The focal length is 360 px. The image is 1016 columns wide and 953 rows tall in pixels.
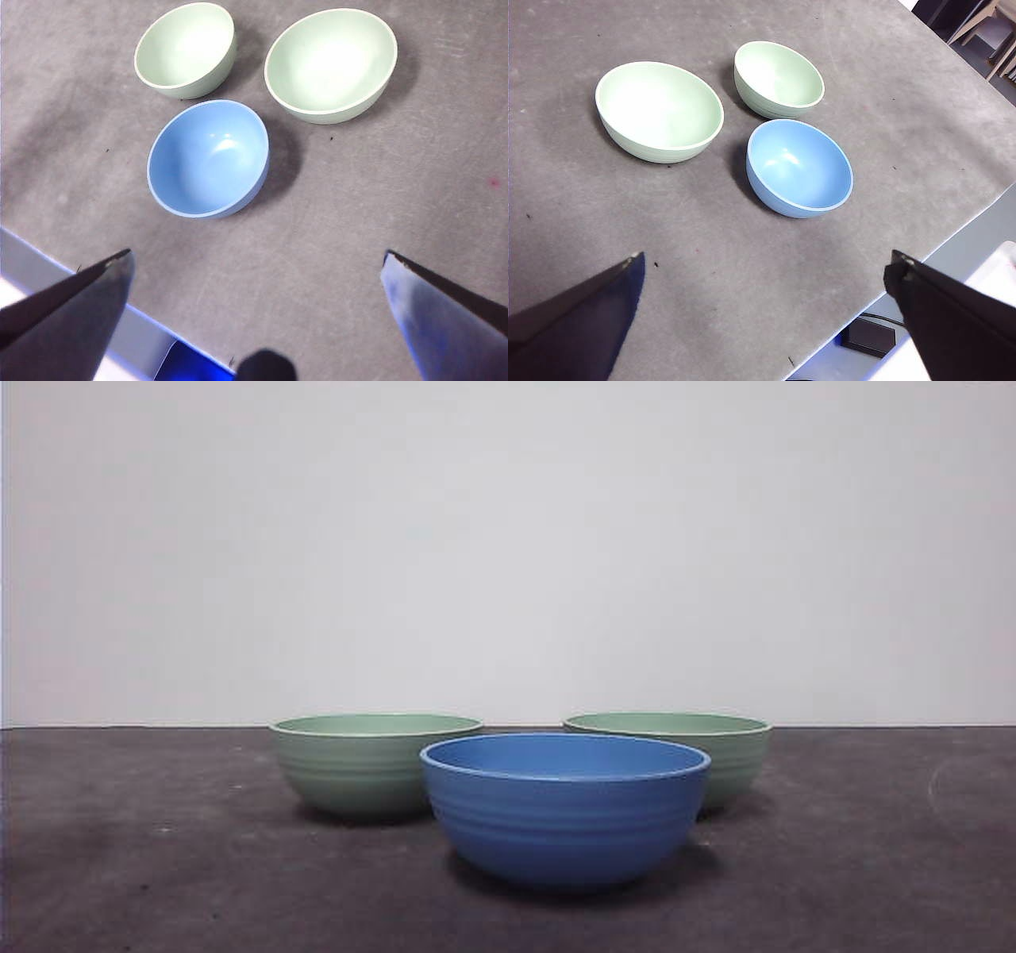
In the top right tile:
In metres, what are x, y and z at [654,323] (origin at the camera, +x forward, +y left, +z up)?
(0.327, 0.102, -0.119)

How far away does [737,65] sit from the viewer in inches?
19.48

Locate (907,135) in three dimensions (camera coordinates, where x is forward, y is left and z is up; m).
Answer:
(0.645, -0.249, 0.098)

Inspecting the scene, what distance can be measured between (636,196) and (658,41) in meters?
0.287

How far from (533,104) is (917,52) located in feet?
2.628

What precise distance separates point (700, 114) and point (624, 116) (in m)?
0.088

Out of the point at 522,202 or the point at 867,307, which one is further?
the point at 867,307

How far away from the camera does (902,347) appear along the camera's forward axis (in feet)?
1.360

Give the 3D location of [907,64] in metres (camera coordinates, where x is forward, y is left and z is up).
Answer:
(0.806, -0.309, 0.281)

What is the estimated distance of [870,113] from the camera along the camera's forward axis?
64.7cm

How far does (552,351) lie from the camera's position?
0.271 feet

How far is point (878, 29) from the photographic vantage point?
0.854 meters

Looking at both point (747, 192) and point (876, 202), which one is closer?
point (747, 192)

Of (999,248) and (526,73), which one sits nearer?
(526,73)

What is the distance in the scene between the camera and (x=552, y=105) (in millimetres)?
420

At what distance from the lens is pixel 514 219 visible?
13.15 inches

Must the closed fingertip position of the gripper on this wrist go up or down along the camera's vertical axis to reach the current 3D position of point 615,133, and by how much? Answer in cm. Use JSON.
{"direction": "up", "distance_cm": 8.5}

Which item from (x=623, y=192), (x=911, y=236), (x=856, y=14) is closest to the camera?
(x=623, y=192)

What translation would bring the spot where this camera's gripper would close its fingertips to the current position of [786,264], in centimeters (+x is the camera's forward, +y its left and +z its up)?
(27.6, -2.1, -5.7)

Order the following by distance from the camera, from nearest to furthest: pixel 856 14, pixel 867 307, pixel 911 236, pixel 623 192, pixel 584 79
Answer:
pixel 623 192, pixel 867 307, pixel 584 79, pixel 911 236, pixel 856 14

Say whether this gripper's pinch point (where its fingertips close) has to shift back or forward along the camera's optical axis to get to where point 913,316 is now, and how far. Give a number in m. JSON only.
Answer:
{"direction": "back", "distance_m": 0.018}

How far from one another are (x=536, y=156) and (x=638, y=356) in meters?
0.230

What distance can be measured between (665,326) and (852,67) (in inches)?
23.42

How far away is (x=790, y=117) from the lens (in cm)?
53.0

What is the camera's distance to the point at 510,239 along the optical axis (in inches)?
12.73

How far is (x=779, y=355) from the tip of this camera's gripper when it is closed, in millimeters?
253

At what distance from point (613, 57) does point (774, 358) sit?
17.13 inches
